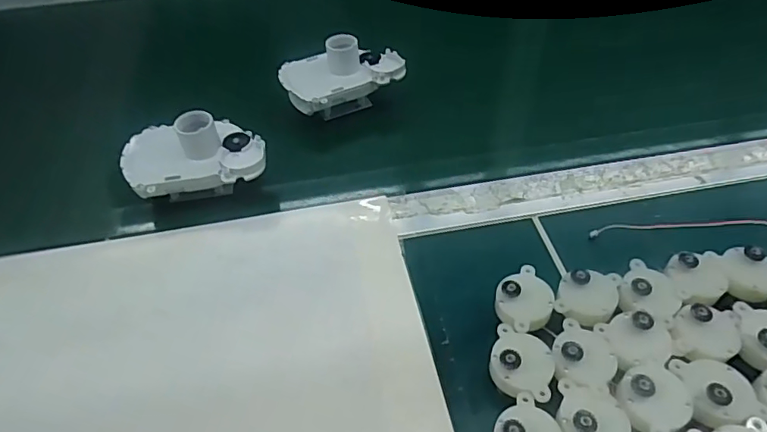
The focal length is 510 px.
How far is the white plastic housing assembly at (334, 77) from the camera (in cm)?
45.3
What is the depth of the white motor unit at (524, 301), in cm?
29.9
